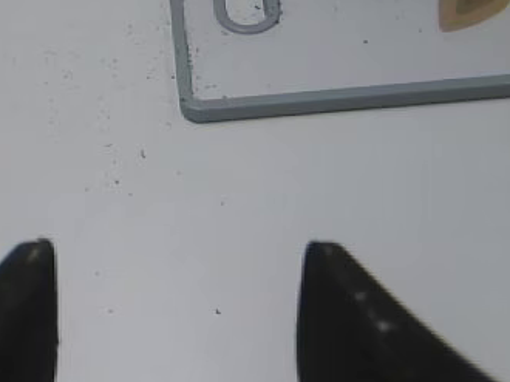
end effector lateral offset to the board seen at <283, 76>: Right 6.4 centimeters
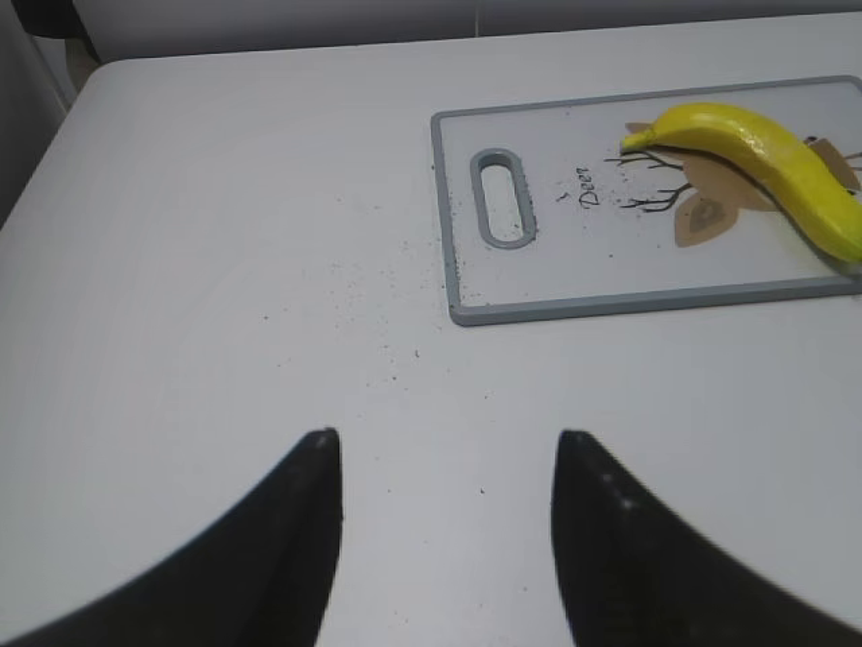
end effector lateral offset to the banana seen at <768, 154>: Right 22.5 centimeters
